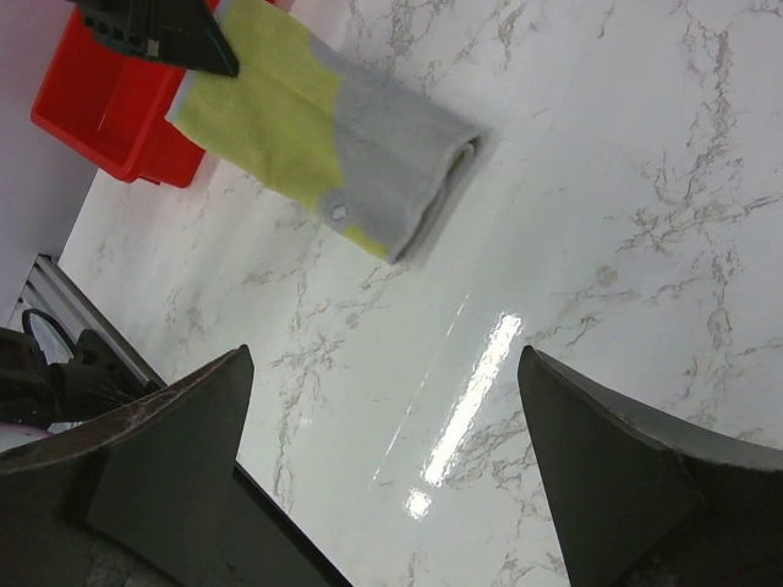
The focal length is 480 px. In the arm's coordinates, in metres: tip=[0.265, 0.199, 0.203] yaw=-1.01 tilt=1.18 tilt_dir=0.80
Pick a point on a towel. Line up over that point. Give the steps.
Towel: pixel (330, 133)
Where the gripper would land: (536, 388)
Error right in the image ~ -0.143 m
Error up in the image ~ 0.215 m
Image right, in the arm's axes = (cos(yaw), sin(yaw)) = (cos(-1.01), sin(-1.01)) = (0.532, -0.847)
Image up, in the arm's axes = (-sin(yaw), cos(yaw)) = (0.847, 0.532)
Move = error right * image right + error up * image up = -0.143 * (0.532, -0.847) + 0.215 * (0.847, 0.532) = (0.106, 0.236) m
New position = tip + move = (0.265, 0.199) + (0.106, 0.236) = (0.371, 0.435) m
Distance to move = sqrt(0.106**2 + 0.236**2) = 0.259 m
Lined up before moving (within 0.02 m)? 0.259 >= 0.02, so no
